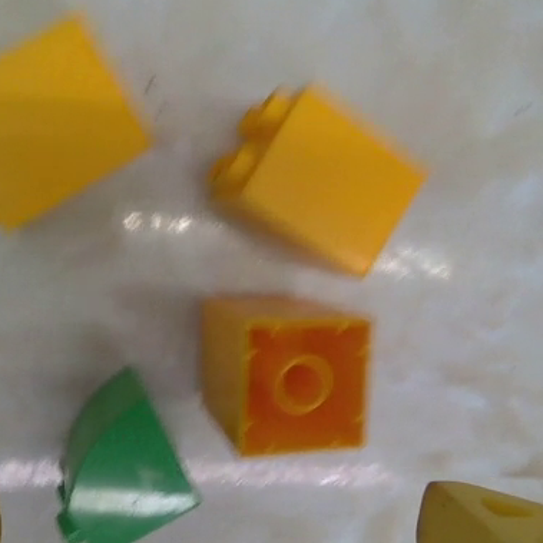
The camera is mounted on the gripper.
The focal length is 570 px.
A gripper closing on the green lego seen at 121,466 needs an opening of about 3 centimetres.
Between the green lego seen at 121,466 and the orange lego seen at 288,376, the distance is 5 centimetres.
